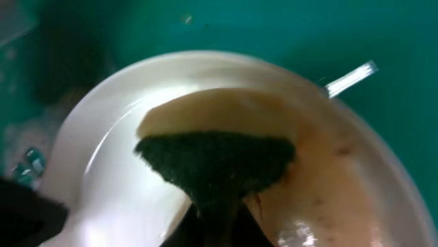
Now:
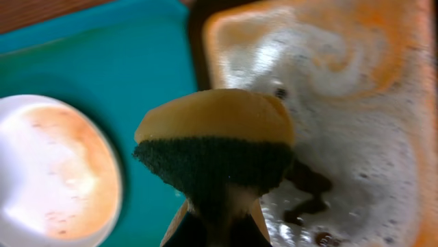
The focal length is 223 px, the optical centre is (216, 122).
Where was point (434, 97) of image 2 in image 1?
out of view
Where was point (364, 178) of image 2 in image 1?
out of view
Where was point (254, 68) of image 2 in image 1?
out of view
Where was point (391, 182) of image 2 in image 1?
out of view
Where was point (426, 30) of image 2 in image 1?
out of view
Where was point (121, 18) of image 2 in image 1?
out of view
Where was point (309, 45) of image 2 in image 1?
out of view
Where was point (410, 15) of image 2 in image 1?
out of view
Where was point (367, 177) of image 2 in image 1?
out of view
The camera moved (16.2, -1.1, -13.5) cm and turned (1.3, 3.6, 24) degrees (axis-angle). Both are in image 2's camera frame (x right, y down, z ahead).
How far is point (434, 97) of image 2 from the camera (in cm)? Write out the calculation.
In image 1: out of view, so can't triangulate
Estimated depth ≈ 17.0 cm
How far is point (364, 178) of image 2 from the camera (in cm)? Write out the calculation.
In image 1: out of view, so can't triangulate
Estimated depth ≈ 19.0 cm
